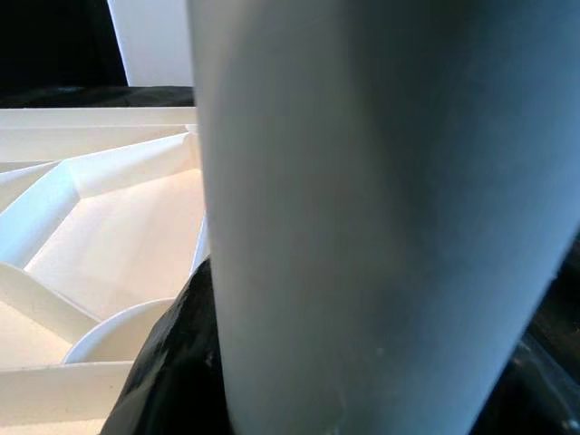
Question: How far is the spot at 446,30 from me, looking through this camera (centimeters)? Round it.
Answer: It's about 4 cm away.

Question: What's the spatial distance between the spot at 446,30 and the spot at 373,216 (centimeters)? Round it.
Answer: Close to 2 cm.

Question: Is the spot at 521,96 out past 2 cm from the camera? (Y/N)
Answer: Y

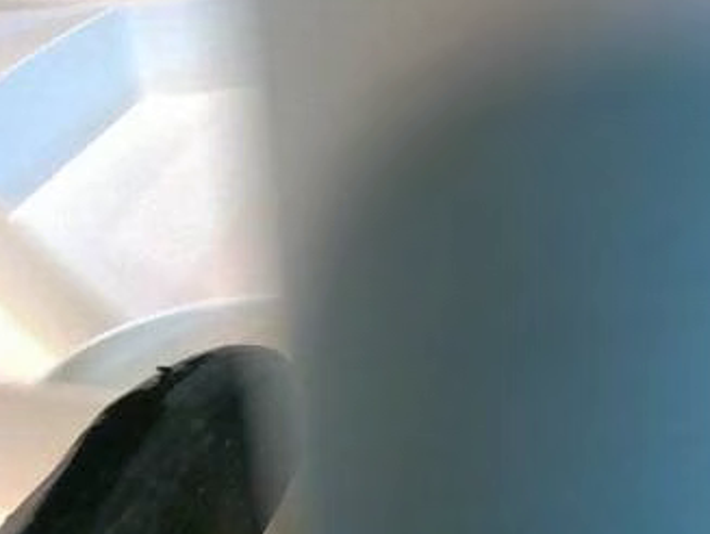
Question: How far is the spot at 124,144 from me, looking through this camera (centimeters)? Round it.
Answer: It's about 21 cm away.

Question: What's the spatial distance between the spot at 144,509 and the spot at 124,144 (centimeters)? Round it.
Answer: Close to 15 cm.

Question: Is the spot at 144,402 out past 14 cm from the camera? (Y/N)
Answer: N

